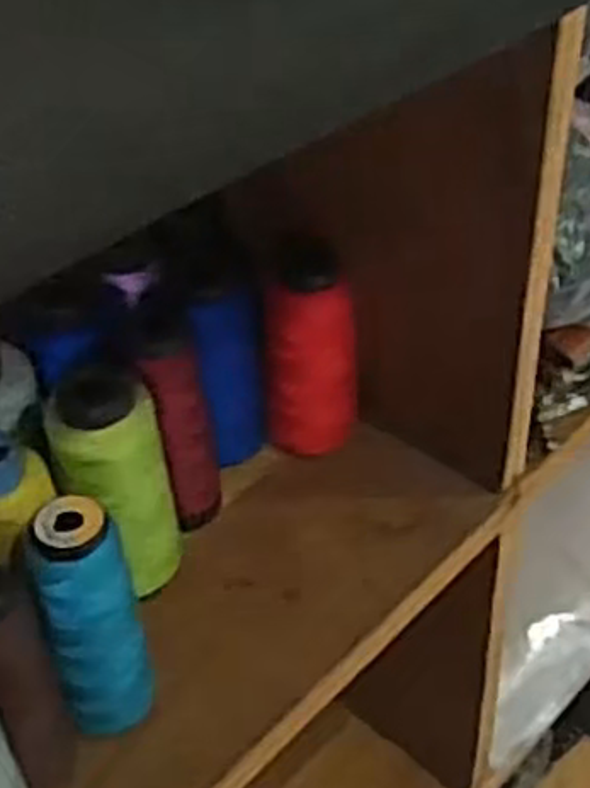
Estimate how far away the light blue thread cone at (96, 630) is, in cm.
45.6
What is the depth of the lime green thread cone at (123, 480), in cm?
51.3
